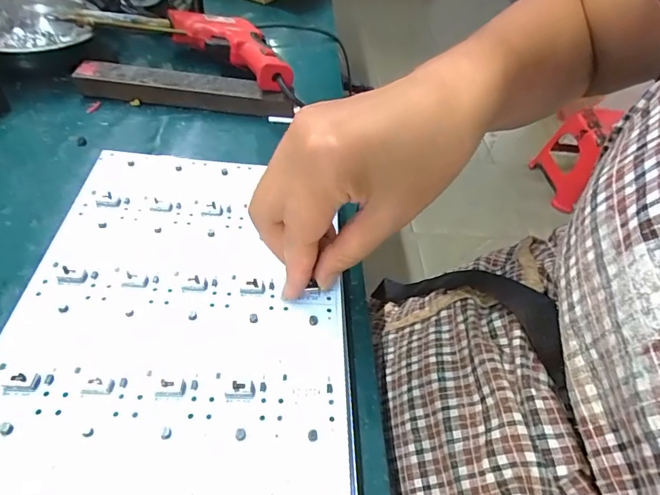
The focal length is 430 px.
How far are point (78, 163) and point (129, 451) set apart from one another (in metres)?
0.23

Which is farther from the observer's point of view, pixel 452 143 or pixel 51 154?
pixel 51 154

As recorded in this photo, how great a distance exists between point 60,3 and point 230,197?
329 millimetres

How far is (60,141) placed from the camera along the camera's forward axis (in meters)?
0.34

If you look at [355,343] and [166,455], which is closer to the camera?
[166,455]

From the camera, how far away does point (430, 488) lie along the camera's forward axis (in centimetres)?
22.3

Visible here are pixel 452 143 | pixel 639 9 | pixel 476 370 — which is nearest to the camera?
pixel 452 143

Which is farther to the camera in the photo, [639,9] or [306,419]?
[639,9]

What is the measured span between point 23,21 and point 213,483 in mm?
488

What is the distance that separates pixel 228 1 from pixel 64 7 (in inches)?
8.55

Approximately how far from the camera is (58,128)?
0.35 meters

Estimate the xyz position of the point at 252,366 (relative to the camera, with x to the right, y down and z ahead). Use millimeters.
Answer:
(-38, 59, 211)

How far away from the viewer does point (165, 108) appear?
15.18 inches

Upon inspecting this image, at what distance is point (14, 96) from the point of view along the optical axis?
0.37m

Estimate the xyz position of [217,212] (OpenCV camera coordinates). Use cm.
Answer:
(-7.3, -2.3, 27.8)

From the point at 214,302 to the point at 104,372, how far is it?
6.1cm

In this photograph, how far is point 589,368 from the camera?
167 millimetres

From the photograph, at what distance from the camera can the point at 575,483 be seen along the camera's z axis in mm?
192

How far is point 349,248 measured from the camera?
21.9 cm

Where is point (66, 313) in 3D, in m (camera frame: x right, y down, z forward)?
(-0.134, 0.033, 0.216)

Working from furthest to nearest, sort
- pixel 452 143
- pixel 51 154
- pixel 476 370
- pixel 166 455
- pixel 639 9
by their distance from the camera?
pixel 51 154
pixel 639 9
pixel 476 370
pixel 452 143
pixel 166 455

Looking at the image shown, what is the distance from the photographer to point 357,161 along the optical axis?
180 millimetres

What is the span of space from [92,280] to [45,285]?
2.2 cm
